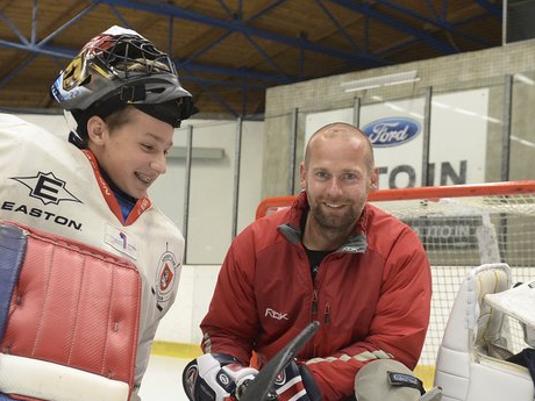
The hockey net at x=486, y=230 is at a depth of 443.8 centimetres.
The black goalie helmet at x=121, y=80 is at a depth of 217.6 centimetres.
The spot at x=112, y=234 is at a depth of 215.0 centimetres.
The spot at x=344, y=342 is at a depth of 254.0 centimetres.
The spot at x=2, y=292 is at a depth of 170.3 centimetres.
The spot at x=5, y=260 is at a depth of 171.0 centimetres.
